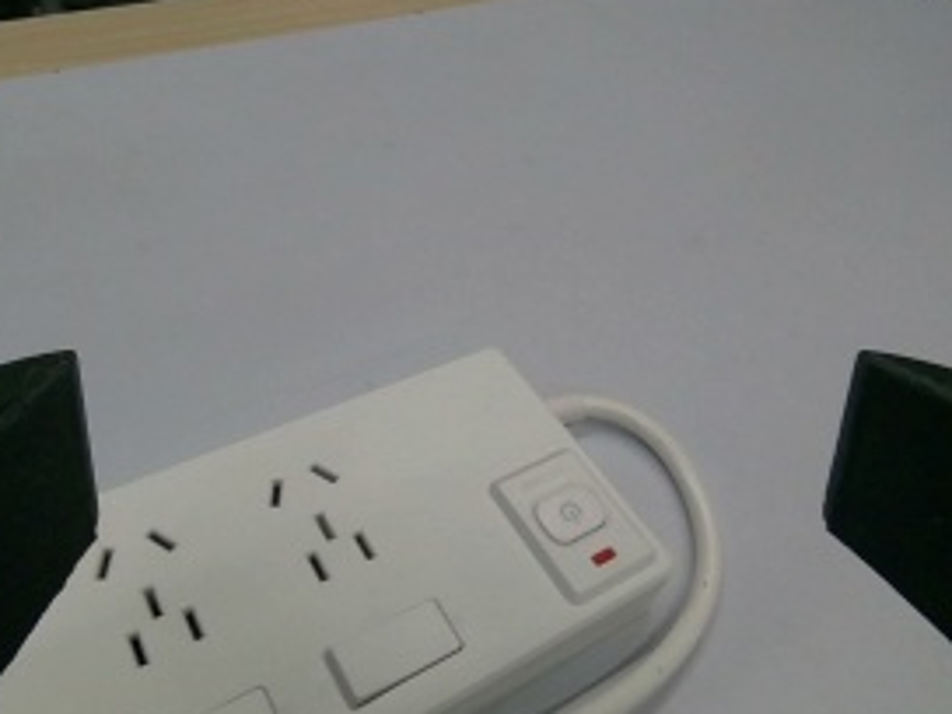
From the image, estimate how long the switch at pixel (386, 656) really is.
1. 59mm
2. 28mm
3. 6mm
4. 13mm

2.

